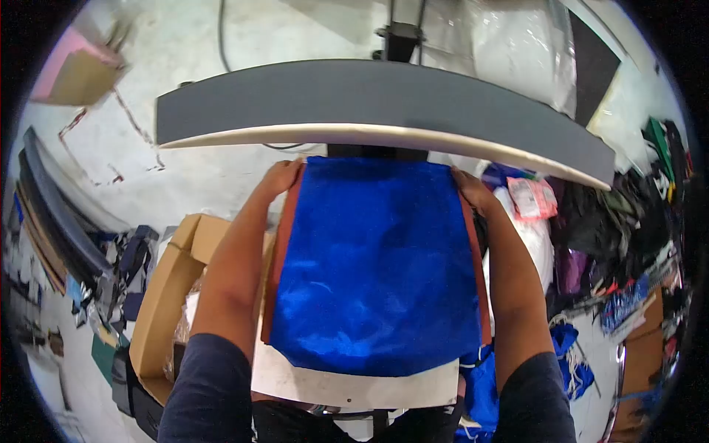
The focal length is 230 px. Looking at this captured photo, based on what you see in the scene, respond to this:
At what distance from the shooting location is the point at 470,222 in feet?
1.400

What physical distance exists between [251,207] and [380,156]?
33.1cm

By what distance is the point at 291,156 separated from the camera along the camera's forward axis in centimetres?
73.5

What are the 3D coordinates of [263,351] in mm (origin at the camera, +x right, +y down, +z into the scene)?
(-195, 261, 424)

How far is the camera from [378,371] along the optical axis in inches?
12.45

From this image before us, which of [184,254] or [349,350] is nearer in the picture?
[349,350]

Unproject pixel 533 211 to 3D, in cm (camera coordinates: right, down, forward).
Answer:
(58.7, -6.6, 56.1)

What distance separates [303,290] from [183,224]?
0.583 m

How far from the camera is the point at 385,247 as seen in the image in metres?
0.388

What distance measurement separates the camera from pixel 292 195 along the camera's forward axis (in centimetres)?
44.6

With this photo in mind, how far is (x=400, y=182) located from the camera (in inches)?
18.66

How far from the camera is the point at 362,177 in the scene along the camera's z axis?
474 mm

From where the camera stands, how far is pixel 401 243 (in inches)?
15.53

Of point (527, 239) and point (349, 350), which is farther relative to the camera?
point (527, 239)

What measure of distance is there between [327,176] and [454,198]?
28.0 cm

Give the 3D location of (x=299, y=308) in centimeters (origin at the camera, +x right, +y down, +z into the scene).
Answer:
(-8.0, 11.8, 33.0)

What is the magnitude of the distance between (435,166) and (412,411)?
66.9cm

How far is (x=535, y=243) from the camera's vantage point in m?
0.574

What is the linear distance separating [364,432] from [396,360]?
2.963ft

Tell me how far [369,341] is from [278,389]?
0.276 meters
